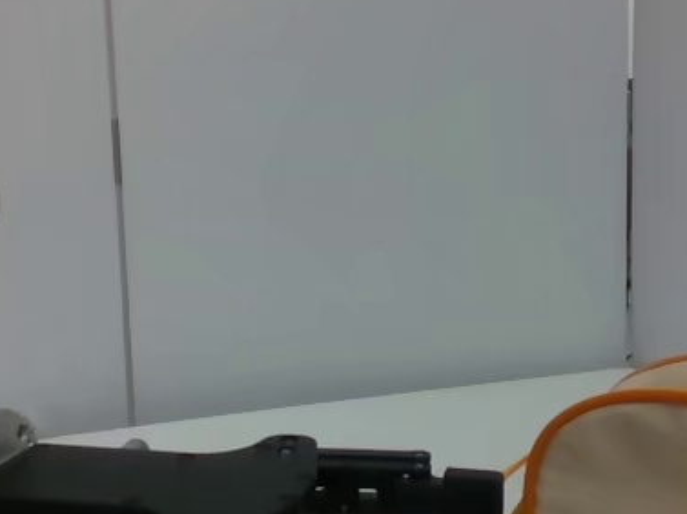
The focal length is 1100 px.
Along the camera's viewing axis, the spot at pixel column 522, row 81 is 884 mm out.
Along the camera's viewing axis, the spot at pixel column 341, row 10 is 834 mm out.
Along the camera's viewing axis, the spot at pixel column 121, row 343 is 818 mm out.
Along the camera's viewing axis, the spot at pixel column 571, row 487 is 349 mm out.
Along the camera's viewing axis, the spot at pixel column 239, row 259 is 836 mm out.
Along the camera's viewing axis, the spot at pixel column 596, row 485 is 345 mm out.
